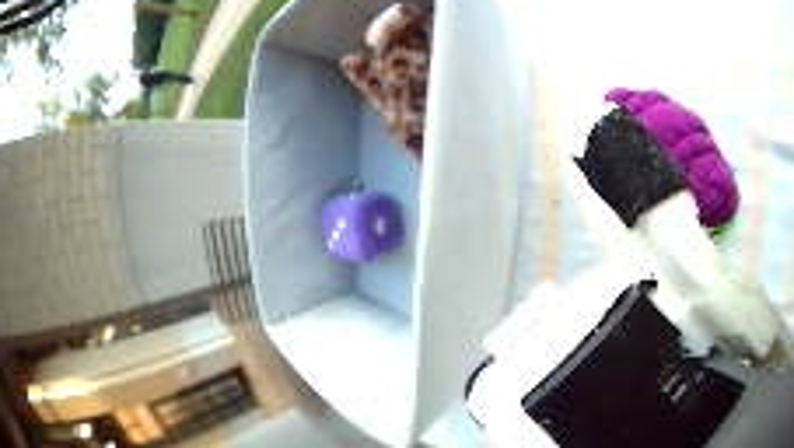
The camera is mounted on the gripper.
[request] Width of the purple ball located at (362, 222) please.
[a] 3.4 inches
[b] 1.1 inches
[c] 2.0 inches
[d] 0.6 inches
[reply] [a]
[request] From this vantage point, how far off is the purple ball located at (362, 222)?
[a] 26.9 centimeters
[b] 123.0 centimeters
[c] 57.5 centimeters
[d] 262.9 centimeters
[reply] [a]
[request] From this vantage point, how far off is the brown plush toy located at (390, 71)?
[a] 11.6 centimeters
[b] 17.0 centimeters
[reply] [b]
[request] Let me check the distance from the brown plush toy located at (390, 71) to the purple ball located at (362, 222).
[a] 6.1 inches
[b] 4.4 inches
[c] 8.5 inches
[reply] [a]
